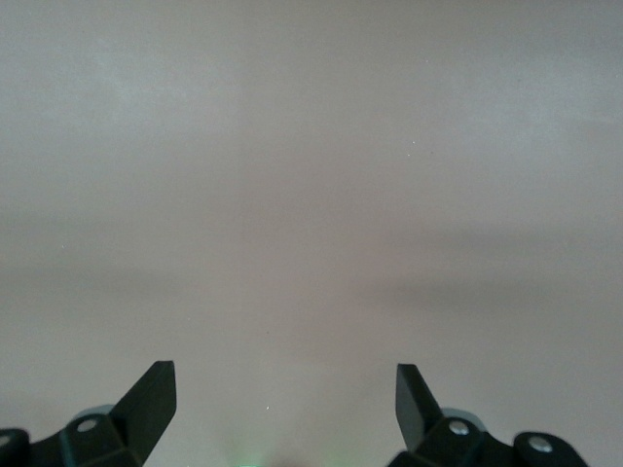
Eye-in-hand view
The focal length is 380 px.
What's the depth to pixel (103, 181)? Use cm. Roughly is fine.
about 56 cm
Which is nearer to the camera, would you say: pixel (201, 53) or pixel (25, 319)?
pixel (201, 53)
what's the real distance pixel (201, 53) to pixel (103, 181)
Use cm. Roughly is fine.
about 24 cm
